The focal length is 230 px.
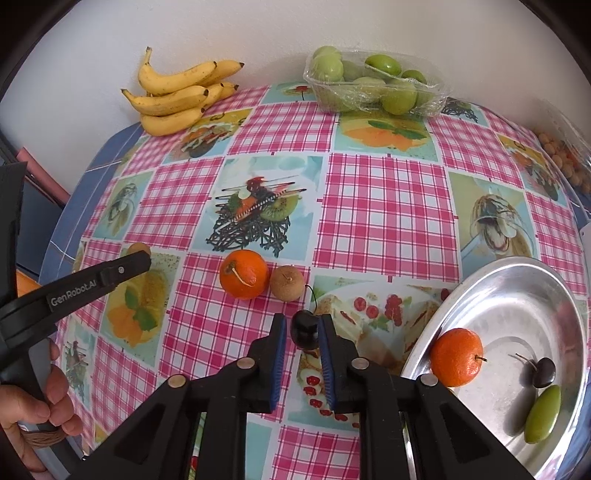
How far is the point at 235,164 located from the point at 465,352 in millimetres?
275

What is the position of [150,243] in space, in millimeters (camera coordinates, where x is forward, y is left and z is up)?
(221, 173, 19)

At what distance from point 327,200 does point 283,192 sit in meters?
0.04

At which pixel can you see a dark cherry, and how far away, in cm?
(304,329), 14.1 cm

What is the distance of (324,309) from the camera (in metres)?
0.16

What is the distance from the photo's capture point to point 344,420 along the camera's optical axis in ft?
0.43

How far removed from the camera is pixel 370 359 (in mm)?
145

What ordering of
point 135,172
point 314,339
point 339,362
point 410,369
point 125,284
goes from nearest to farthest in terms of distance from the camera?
1. point 339,362
2. point 410,369
3. point 314,339
4. point 125,284
5. point 135,172

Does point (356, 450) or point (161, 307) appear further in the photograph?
point (161, 307)

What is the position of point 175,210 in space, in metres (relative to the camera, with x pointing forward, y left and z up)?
(0.231, 0.144, 0.058)

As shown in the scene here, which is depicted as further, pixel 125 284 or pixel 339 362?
pixel 125 284

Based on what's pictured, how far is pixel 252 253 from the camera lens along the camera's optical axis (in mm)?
164

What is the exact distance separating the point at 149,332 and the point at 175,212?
0.444 feet

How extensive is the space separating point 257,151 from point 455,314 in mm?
251

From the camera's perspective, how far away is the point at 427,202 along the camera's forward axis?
0.591 feet

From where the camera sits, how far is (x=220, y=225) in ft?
0.69

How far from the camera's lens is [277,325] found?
0.10 m

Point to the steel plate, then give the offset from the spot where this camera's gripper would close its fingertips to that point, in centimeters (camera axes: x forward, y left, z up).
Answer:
(491, 284), offset (-0.6, -14.1, 1.8)

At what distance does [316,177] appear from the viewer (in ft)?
0.69
